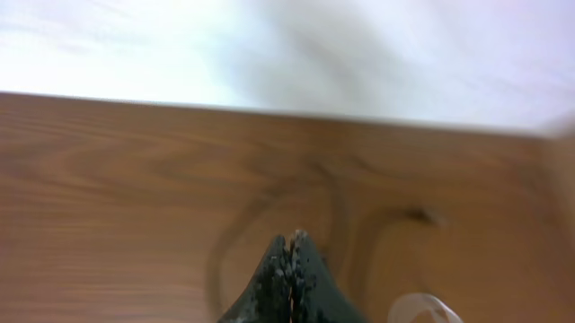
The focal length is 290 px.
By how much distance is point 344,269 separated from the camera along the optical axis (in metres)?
0.421

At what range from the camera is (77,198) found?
400 millimetres

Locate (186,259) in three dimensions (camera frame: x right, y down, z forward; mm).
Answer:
(-134, 135, 395)

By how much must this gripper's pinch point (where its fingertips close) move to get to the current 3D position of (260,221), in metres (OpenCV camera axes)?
(-0.035, 0.054, 0.332)

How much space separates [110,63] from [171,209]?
208mm

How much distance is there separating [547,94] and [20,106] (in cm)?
79.8

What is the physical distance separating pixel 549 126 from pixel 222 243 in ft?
2.013

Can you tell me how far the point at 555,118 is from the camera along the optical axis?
0.510 metres

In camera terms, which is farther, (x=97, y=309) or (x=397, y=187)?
(x=397, y=187)

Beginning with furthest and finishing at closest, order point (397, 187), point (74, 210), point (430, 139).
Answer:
point (430, 139), point (397, 187), point (74, 210)

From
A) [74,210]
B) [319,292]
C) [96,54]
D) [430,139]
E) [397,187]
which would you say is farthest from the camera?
[430,139]

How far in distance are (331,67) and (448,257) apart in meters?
0.342

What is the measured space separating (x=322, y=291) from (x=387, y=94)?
0.422m

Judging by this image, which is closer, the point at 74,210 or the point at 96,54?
the point at 96,54

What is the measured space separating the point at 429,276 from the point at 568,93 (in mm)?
350

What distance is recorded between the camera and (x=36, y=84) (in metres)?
0.411

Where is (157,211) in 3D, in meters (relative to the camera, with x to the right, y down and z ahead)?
(-0.179, 0.072, 0.410)

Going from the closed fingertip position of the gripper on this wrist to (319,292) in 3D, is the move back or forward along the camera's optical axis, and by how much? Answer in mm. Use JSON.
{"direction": "back", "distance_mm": 30}

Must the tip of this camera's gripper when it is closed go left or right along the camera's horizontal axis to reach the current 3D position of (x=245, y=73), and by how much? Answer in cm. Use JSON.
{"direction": "left", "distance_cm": 5.2}

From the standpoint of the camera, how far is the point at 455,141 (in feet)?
1.732

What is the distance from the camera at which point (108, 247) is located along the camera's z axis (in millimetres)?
385

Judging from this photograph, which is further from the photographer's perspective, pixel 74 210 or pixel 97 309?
pixel 74 210

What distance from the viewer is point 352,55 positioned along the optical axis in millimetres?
358

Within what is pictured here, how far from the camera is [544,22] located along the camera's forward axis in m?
0.317

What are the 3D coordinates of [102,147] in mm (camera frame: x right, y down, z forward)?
(-270, -19, 429)

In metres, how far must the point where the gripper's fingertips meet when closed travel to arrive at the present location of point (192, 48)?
0.316

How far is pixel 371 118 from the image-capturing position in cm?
50.7
